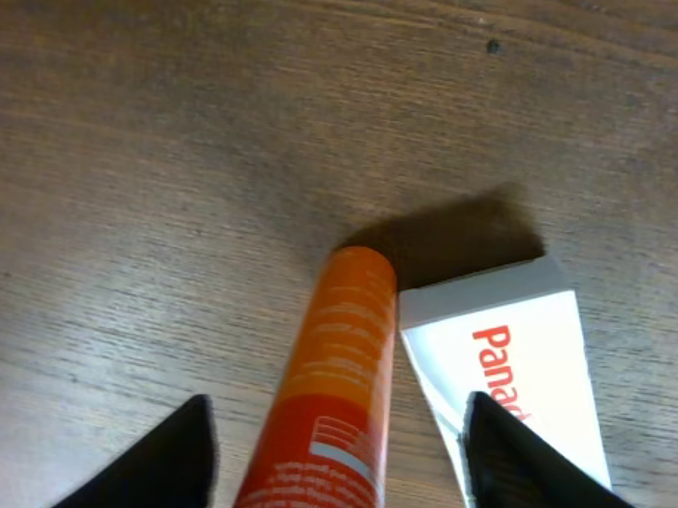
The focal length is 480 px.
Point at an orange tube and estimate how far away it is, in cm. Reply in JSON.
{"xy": [318, 462], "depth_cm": 8.1}
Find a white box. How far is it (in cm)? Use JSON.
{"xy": [488, 324], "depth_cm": 14.0}
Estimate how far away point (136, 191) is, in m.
0.167
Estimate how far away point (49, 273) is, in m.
0.188
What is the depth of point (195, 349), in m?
0.193
